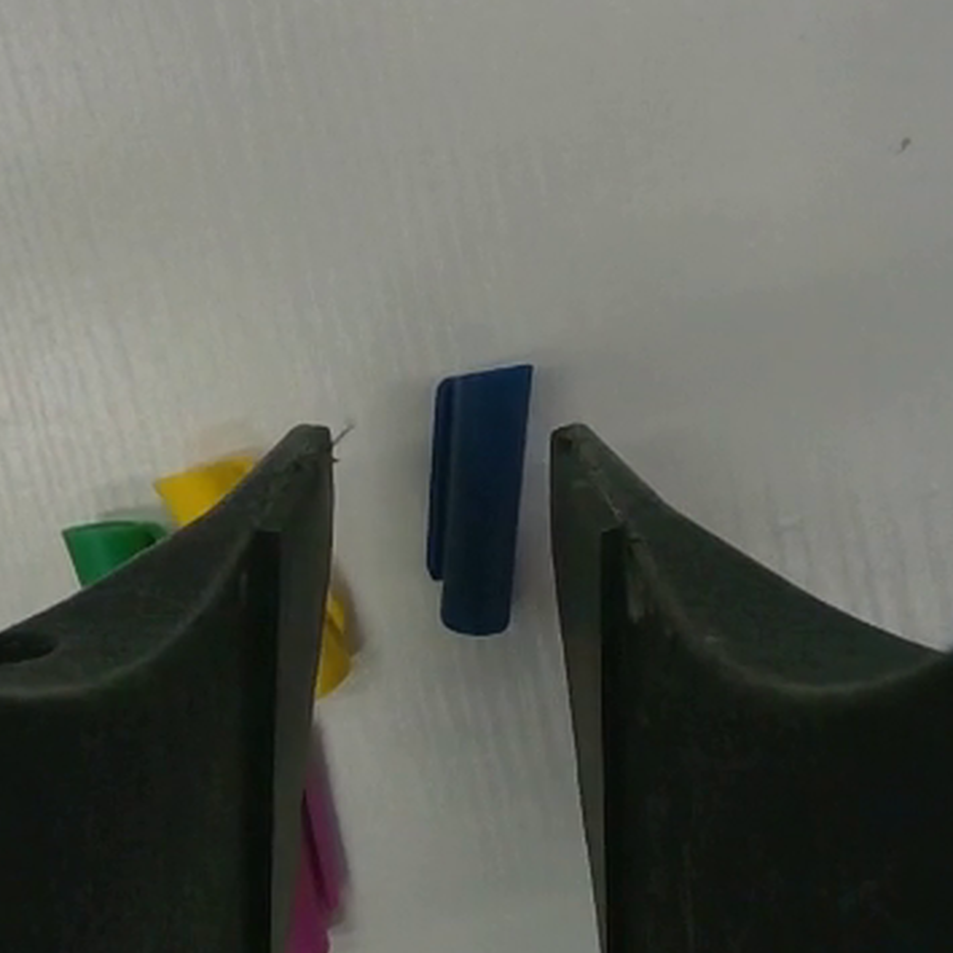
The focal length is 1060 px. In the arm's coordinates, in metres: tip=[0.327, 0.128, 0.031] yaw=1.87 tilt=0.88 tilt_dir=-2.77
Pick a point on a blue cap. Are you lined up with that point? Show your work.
Blue cap: at (479, 497)
Where the gripper would land if it went straight down: (446, 439)
Error right in the image: about 0.006 m
Error up in the image: about -0.009 m
Image right, in the arm's axes = (cos(yaw), sin(yaw)) = (cos(1.87), sin(1.87)) = (-0.295, 0.956)
Image up, in the arm's axes = (-sin(yaw), cos(yaw)) = (-0.956, -0.295)
Move = error right * image right + error up * image up = 0.006 * (-0.295, 0.956) + (-0.009) * (-0.956, -0.295) = (0.007, 0.008) m
New position = tip + move = (0.327, 0.128) + (0.007, 0.008) = (0.334, 0.136) m
Length of the move = sqrt(0.007^2 + 0.008^2) = 0.011 m
Lined up (within 0.02 m)? 0.011 < 0.02, so yes
